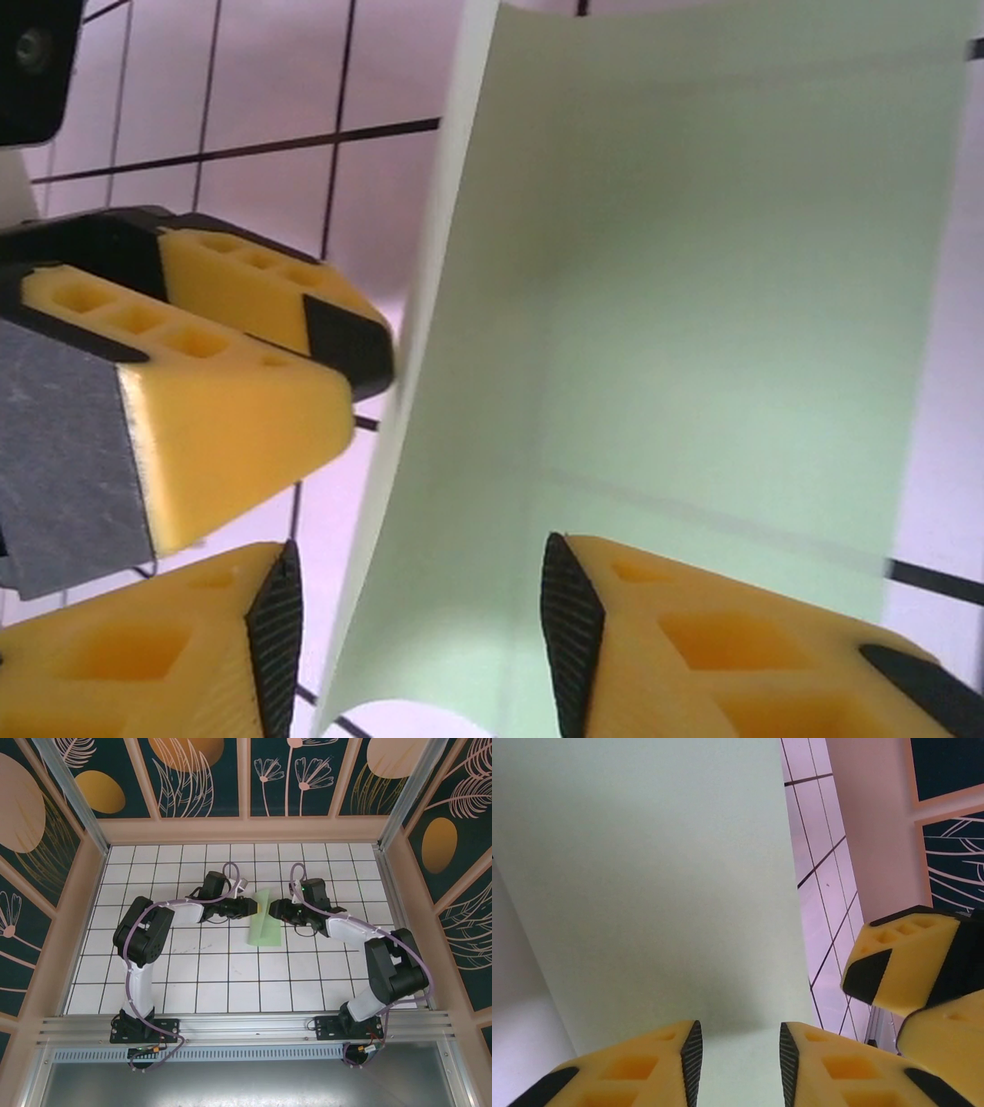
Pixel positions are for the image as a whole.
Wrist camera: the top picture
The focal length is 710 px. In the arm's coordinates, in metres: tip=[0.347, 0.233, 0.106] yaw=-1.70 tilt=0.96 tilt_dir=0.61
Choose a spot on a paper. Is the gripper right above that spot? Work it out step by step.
Paper: at (732, 234)
Where the gripper would land: (712, 516)
Offset right in the picture ≈ 0.011 m
Offset up in the picture ≈ 0.063 m
Picture right, in the arm's axes = (cos(yaw), sin(yaw)) = (cos(-1.70), sin(-1.70)) = (-0.129, -0.992)
Picture up, in the arm's axes = (-sin(yaw), cos(yaw)) = (0.992, -0.129)
Move = offset right × picture right + offset up × picture up = 0.011 × (-0.129, -0.992) + 0.063 × (0.992, -0.129) = (0.061, -0.019) m
New position = tip + move = (0.347, 0.233) + (0.061, -0.019) = (0.408, 0.214) m
Distance to move = √(0.061² + (-0.019)²) = 0.064 m
Lined up (within 0.02 m)? 0.064 ≥ 0.02, so no
